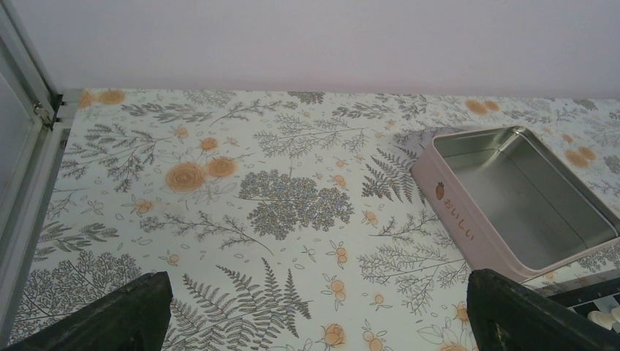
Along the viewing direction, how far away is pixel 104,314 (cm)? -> 6.7 centimeters.
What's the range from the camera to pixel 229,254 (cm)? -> Somewhere near 30.3 centimeters.
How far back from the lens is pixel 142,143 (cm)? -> Pixel 142,143 sits about 36.1 centimeters away.
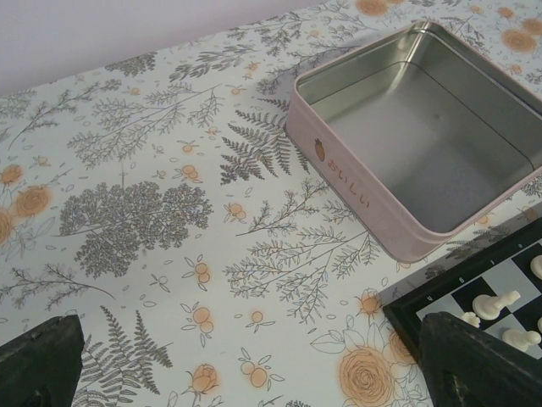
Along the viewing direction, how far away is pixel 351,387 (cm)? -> 26.4 centimeters.
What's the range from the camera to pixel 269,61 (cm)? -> Somewhere near 41.3 centimeters.
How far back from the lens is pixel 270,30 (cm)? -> Pixel 270,30 sits about 43.8 centimeters away.
